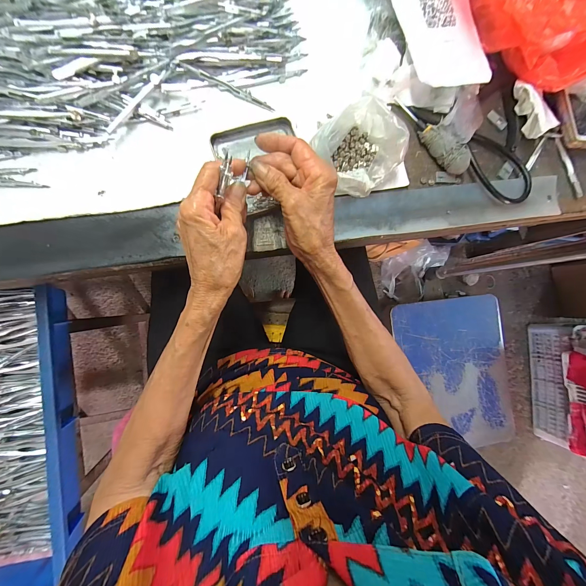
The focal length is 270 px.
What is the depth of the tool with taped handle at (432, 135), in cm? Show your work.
Edges: (394, 101), (470, 164)
Physical size ~ 12.1 cm
Apparent size = sqrt((470 - 394)**2 + (164 - 101)**2) = 99 px
Distance from the camera = focal length * physical size / apparent size = 270 * 12.1 / 99 = 33.0 cm
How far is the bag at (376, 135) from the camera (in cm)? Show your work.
Edges: (321, 157), (398, 117)
Physical size ~ 9.6 cm
Apparent size = sqrt((398 - 321)**2 + (157 - 117)**2) = 87 px
Distance from the camera = focal length * physical size / apparent size = 270 * 9.6 / 87 = 29.8 cm
